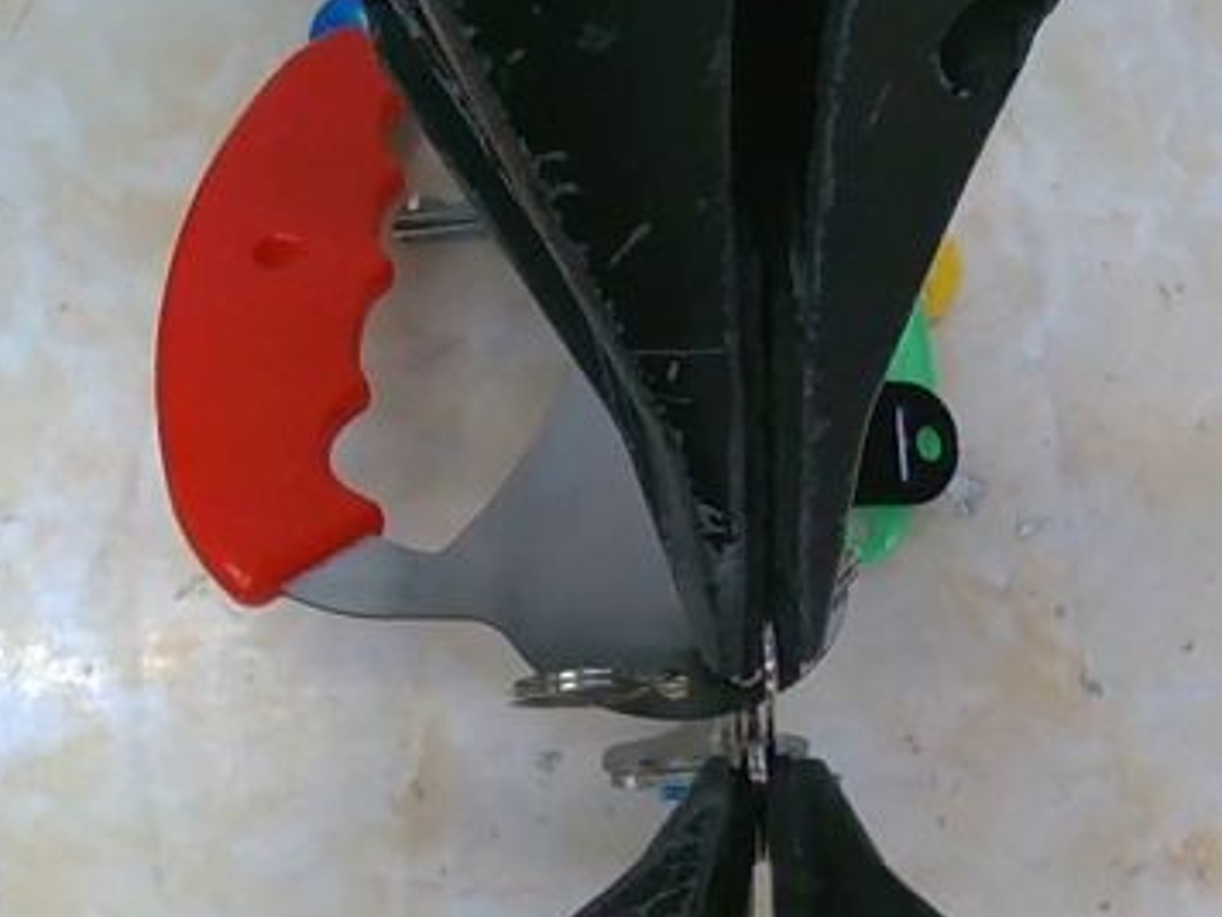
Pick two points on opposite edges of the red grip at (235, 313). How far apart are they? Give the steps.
Actual size ~ 2.5 cm
Edge pixels: (164, 309), (366, 321)
Size in the image = sqrt((366 - 164)**2 + (321 - 309)**2) = 202 px
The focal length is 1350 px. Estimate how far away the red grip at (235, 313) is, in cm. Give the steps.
Depth = focal length * actual size / size in the image = 1350 * 2.5 / 202 = 16.7 cm
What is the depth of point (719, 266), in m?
0.097
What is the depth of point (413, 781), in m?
0.218
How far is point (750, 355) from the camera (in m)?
0.109
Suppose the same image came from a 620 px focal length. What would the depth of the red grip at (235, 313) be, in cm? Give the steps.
Depth = focal length * actual size / size in the image = 620 * 2.5 / 202 = 7.7 cm
